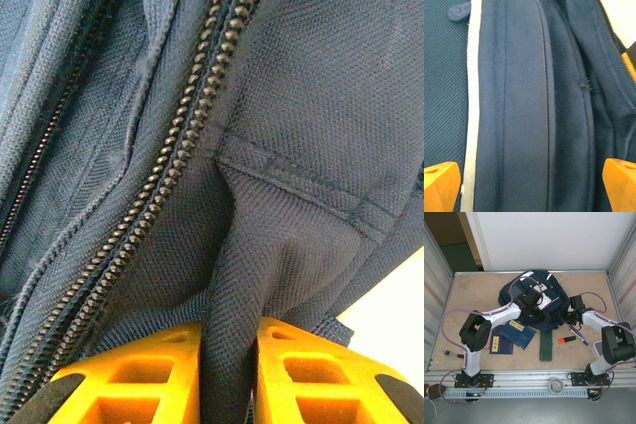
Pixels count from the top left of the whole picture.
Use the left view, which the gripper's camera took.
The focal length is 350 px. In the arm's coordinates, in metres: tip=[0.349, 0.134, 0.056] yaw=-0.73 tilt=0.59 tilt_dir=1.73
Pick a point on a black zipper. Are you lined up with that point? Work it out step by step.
Black zipper: pixel (168, 178)
Where the gripper would land: (230, 335)
Error right in the image ≈ -0.011 m
Error up in the image ≈ 0.042 m
Image right, in the arm's axes = (cos(yaw), sin(yaw)) = (cos(-0.73), sin(-0.73)) = (0.745, -0.667)
Image up, in the arm's axes = (-sin(yaw), cos(yaw)) = (0.667, 0.745)
Move = error right × image right + error up × image up = -0.011 × (0.745, -0.667) + 0.042 × (0.667, 0.745) = (0.020, 0.039) m
Target = tip + move = (0.349, 0.134) + (0.020, 0.039) = (0.369, 0.173) m
Distance to move = √(0.020² + 0.039²) = 0.044 m
Lined up (within 0.02 m)? 0.044 ≥ 0.02, so no
